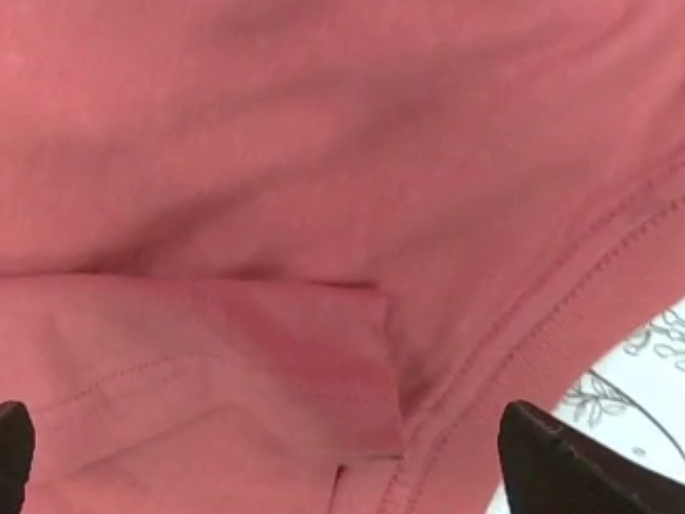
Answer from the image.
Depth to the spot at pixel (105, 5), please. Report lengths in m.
Roughly 0.200 metres from the viewpoint.
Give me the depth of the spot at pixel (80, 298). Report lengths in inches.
I'd estimate 8.6 inches.
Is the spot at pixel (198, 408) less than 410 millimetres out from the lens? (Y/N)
Y
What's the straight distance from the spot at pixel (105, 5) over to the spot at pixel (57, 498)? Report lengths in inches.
They're about 5.5 inches apart.
